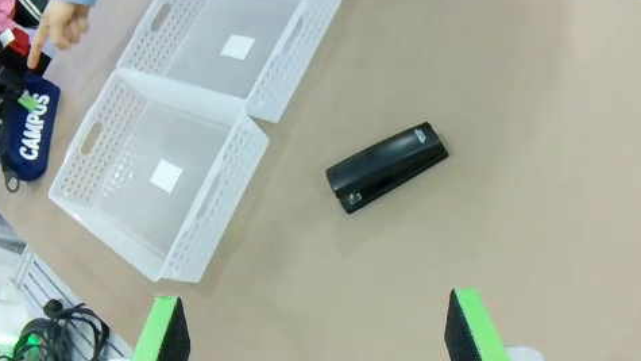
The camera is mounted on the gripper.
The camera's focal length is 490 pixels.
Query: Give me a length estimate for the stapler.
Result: around 0.112 m
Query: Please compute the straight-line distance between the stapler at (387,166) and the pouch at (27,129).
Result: around 0.710 m
